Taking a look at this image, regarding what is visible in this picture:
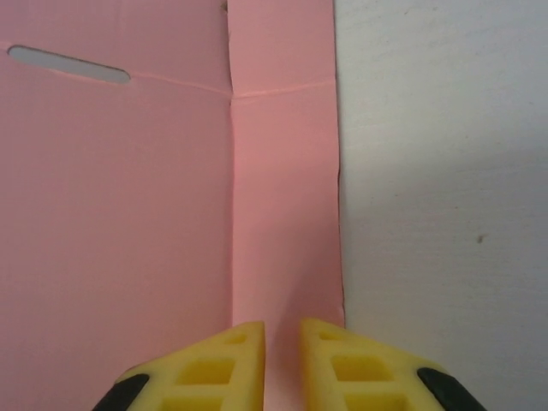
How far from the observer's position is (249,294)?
3.98 inches

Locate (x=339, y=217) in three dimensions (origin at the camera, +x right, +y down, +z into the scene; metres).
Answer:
(0.018, 0.003, 0.093)

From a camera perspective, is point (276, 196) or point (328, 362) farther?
point (276, 196)

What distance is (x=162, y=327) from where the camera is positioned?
0.342 feet

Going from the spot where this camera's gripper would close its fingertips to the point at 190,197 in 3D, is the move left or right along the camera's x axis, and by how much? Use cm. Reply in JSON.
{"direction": "left", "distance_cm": 2.8}

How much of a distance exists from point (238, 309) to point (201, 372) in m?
0.030

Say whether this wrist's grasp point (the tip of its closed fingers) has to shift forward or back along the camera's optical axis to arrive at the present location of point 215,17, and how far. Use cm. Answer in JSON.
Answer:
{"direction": "forward", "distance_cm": 2.4}

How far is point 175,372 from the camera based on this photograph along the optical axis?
6.6 centimetres

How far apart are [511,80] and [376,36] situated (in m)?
0.037

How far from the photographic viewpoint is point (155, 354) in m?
0.104

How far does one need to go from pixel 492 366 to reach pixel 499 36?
79mm

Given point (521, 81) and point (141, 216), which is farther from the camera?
point (141, 216)

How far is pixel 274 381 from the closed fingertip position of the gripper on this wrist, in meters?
0.015

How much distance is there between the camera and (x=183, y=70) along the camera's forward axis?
0.366 feet

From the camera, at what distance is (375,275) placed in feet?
0.290

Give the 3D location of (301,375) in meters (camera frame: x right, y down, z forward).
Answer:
(0.007, 0.047, 0.092)

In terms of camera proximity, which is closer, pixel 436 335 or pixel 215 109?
pixel 436 335

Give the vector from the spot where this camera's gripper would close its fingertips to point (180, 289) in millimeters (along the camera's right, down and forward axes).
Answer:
(-31, -9, 11)

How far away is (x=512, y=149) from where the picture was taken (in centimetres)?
7.8

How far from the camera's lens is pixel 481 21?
3.32 inches

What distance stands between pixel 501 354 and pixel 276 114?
0.280 ft

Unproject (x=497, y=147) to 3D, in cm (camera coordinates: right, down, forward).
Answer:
(5.3, -1.4, 7.9)

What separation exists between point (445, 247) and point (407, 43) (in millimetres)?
56

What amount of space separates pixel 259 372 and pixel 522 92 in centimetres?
9.0

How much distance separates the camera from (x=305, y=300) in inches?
3.70
